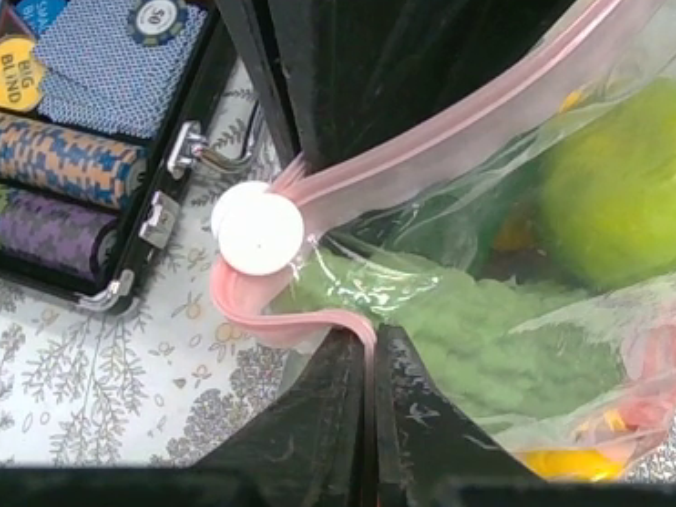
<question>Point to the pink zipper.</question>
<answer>(538, 70)</answer>
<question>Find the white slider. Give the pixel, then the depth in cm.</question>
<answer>(257, 230), 14.4 cm</answer>
